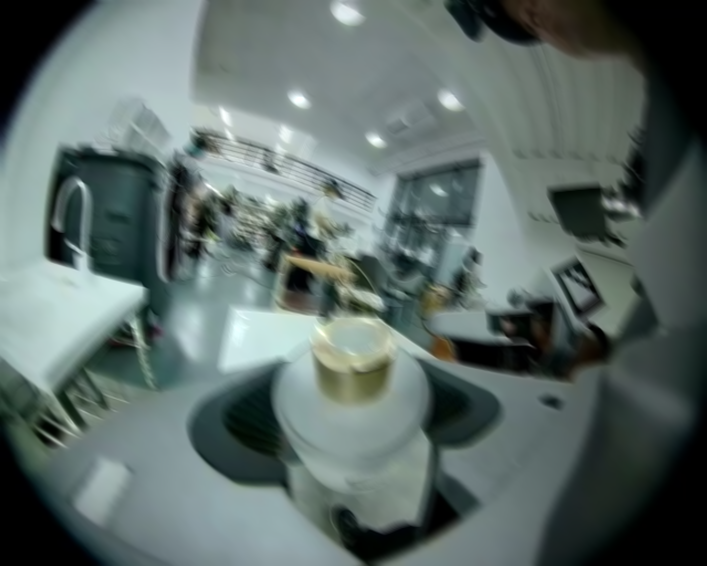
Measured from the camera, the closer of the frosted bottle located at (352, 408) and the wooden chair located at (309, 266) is the frosted bottle.
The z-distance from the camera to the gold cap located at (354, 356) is 0.07 m.
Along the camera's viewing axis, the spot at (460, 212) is 4.16 m out.
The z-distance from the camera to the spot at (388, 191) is 6.27 m.
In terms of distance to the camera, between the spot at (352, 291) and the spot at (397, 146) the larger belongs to the spot at (397, 146).
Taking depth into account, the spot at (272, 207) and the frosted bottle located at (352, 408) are 6.86 m apart.
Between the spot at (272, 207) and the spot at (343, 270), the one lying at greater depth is the spot at (272, 207).
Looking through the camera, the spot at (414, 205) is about 5.57 m away.
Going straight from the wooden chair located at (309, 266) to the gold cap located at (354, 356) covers 0.72 m.
